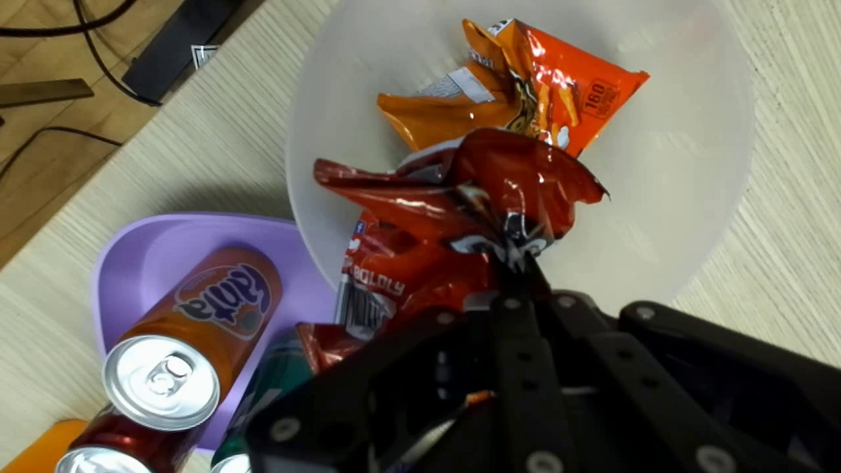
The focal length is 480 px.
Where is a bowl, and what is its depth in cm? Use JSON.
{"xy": [667, 158], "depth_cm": 25.0}
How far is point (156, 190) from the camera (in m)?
0.302
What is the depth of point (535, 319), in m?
0.122
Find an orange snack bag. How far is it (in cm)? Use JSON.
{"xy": [559, 90], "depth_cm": 21.5}
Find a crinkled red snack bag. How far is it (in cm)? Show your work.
Position in the image: (474, 204)
Edges: (448, 146), (479, 304)
Size in the image = √((479 - 448)² + (304 - 146)²) = 161 px
Physical size ≈ 5.0 cm
Depth = focal length · physical size / size in the image = 480 · 5.0 / 161 = 14.9 cm
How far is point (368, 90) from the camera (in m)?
0.256
